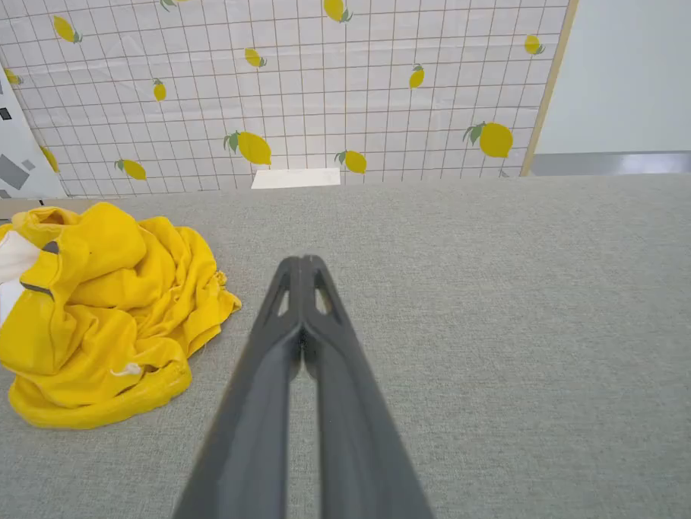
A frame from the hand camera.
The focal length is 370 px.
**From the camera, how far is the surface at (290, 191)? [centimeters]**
Approximately 44.4 cm.

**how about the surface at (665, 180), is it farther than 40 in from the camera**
Nope.

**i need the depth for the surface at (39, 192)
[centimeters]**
Depth: 94.1 cm.

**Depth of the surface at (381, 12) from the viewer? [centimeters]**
Approximately 74.3 cm.

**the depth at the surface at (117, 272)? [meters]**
Somewhere near 0.242 m.

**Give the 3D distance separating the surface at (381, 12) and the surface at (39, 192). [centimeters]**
I'd say 102.4 cm.

